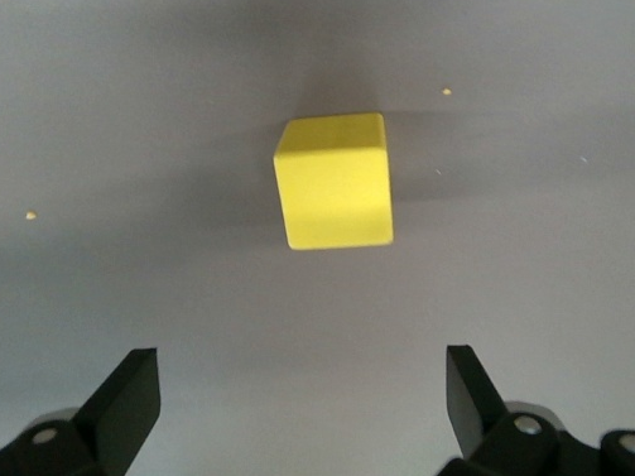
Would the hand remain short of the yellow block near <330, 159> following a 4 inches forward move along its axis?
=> no
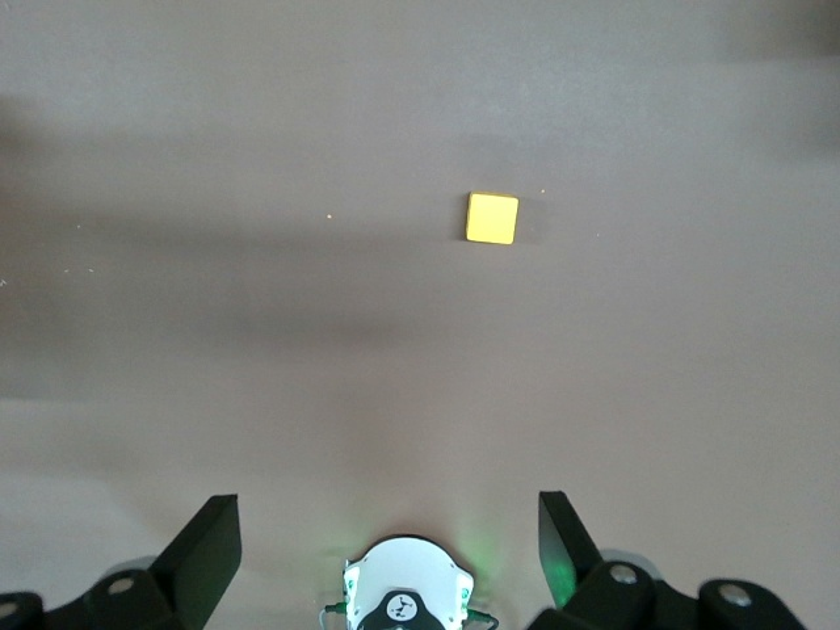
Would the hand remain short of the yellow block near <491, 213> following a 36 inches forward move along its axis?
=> no
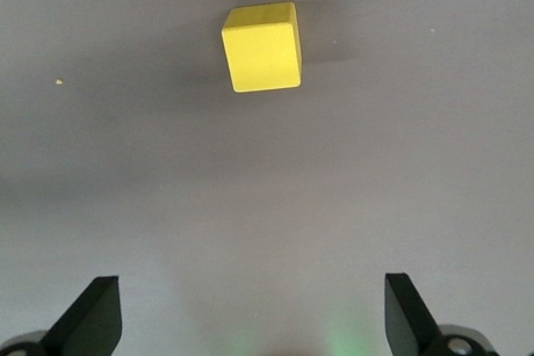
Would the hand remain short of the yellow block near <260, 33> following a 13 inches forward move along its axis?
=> no
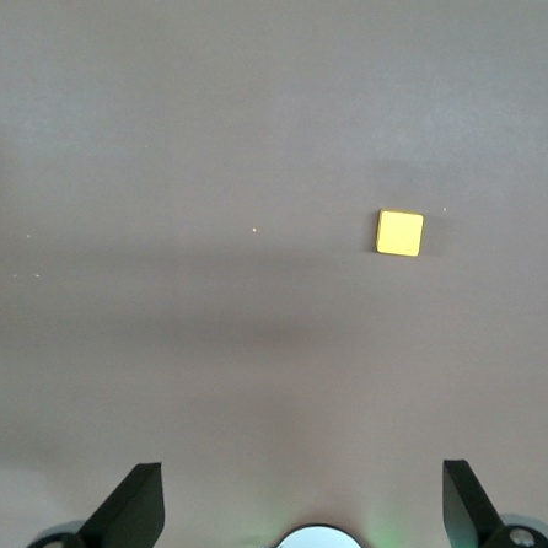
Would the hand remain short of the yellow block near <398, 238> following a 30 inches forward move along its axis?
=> no
